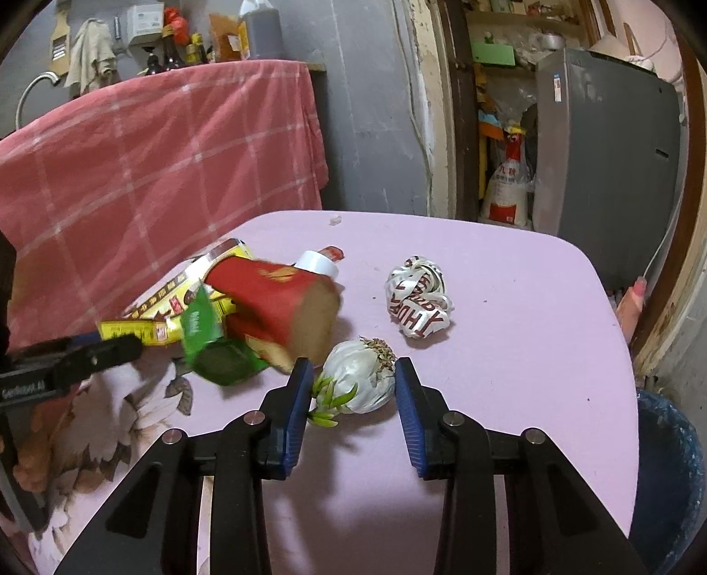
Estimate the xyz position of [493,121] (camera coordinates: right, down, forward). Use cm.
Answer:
(66.3, -78.4, 102.7)

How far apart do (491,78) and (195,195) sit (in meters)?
1.617

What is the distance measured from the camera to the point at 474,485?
0.158 feet

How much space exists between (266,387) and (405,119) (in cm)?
54.2

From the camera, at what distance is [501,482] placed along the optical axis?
8.3cm

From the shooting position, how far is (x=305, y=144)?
477mm

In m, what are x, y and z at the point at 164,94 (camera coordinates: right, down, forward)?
(-0.232, -0.240, 0.222)

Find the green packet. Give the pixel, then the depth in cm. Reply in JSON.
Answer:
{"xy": [211, 348], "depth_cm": 12.1}

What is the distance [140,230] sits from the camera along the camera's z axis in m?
0.256

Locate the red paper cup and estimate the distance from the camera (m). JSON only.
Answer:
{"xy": [270, 302], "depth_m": 0.125}

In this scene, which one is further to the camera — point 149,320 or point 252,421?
point 149,320

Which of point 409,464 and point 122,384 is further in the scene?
point 122,384

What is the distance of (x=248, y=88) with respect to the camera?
0.328 metres

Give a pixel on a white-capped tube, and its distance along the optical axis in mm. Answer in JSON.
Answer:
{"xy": [317, 262], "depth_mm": 198}

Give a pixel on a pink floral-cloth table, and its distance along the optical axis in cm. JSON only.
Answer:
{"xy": [511, 307], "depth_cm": 17.0}

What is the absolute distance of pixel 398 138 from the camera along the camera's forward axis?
0.515 meters

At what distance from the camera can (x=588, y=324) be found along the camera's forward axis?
0.140 meters

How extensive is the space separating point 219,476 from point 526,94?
1770 millimetres

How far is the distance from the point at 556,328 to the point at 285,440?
0.171m

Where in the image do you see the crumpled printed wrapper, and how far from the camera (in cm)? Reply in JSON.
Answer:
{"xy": [418, 302], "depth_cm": 15.7}

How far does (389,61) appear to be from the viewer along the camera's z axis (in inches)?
16.35

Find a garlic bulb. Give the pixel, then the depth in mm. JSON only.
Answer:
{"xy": [363, 380], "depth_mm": 107}

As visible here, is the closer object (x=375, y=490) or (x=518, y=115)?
(x=375, y=490)
